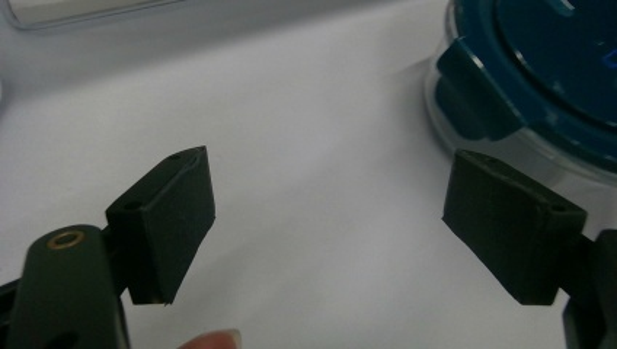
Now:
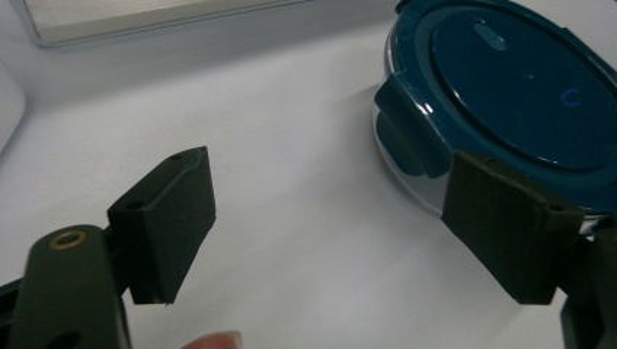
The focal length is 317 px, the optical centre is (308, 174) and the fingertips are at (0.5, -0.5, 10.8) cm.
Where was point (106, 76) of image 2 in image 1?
[93, 60]
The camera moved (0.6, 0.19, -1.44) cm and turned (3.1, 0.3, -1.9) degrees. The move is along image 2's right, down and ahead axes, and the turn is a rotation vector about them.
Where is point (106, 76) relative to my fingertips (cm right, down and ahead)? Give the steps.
Match in image 1: (93, 60)
Lens distortion: small
Without the rotation = (93, 60) rotated by (-3.1, -0.3, 1.9) degrees = (98, 72)
Parallax in x = 98 - 106 = -8 px, too small to triangulate
Depth ≈ 18.6 cm
Right of the camera ≈ -12.0 cm
Down from the camera ≈ -5.8 cm
From the fingertips = (right, down, depth) - fingertips = (-12.0, -5.8, 18.6) - (0.5, -0.5, 10.8) = (-12.5, -5.3, 7.8) cm
Is that point where the fingertips would close? no
